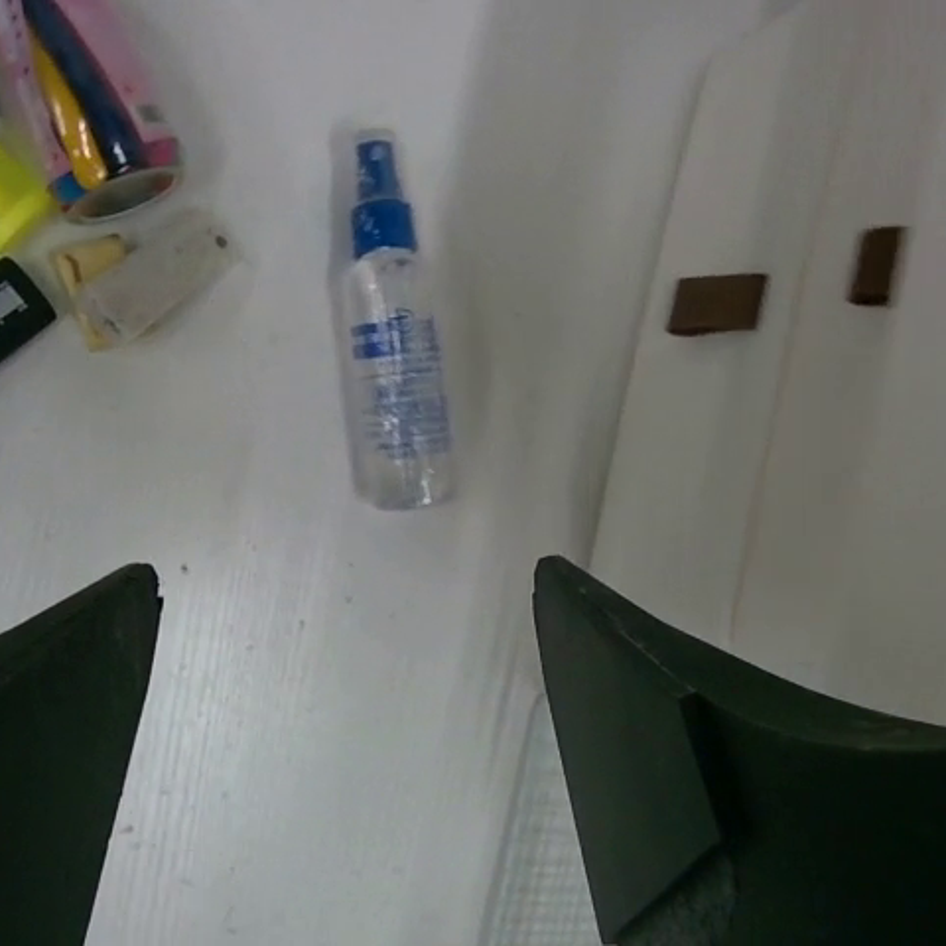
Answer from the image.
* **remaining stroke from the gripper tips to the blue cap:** 0.156m
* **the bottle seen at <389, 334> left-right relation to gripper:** right
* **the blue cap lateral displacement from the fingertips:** right by 0.010m
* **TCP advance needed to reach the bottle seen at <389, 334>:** 0.136m
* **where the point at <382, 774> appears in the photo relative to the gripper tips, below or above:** below
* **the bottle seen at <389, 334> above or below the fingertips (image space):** above
